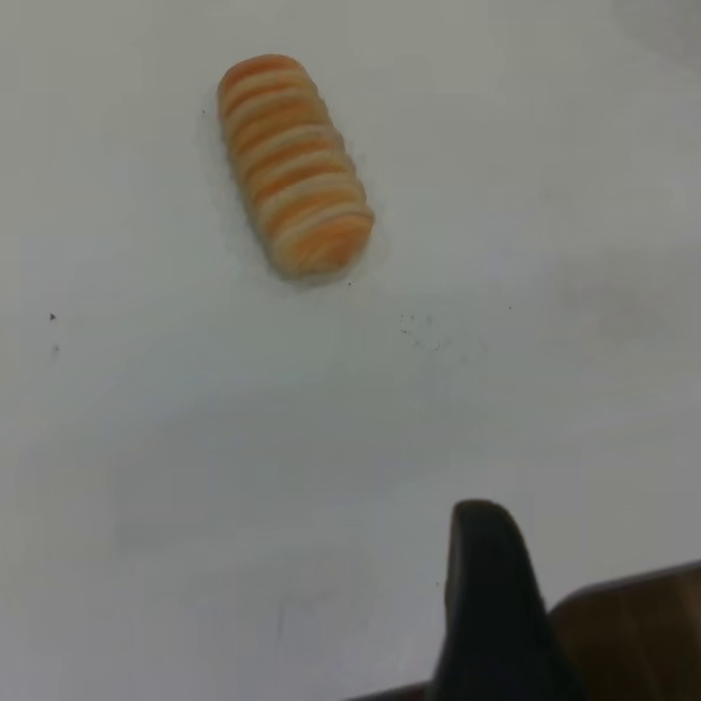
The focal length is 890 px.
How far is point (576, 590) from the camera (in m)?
0.377
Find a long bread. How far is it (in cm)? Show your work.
Position in the image: (294, 165)
Edges: (244, 62), (337, 273)
Apparent size = sqrt((337 - 244)**2 + (273 - 62)**2) = 231 px
True size ~ 12.4 cm
Distance from the camera = focal length * true size / apparent size = 890 * 12.4 / 231 = 47.8 cm
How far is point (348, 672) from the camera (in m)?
0.363
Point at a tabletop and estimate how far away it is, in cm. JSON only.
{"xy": [126, 437], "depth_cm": 42.2}
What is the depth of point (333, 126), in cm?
47.1
